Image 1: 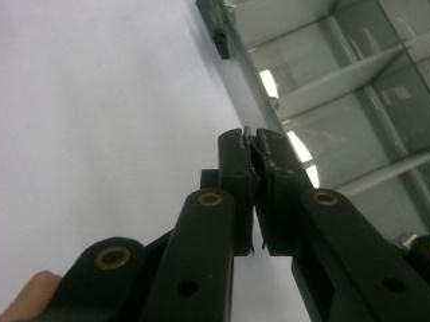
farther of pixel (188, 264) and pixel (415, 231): pixel (415, 231)
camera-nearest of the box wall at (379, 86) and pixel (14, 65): box wall at (379, 86)
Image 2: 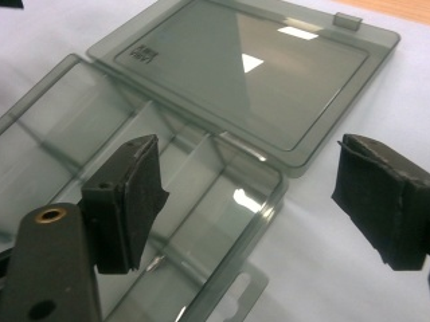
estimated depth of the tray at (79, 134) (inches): 8.4
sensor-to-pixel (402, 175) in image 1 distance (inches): 6.1
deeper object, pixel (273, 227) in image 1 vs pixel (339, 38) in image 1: pixel (339, 38) in image 1
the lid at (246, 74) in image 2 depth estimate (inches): 9.1
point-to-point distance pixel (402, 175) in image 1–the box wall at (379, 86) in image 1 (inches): 2.0
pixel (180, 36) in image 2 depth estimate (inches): 10.6
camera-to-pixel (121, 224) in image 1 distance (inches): 6.8
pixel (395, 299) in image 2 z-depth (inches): 5.5
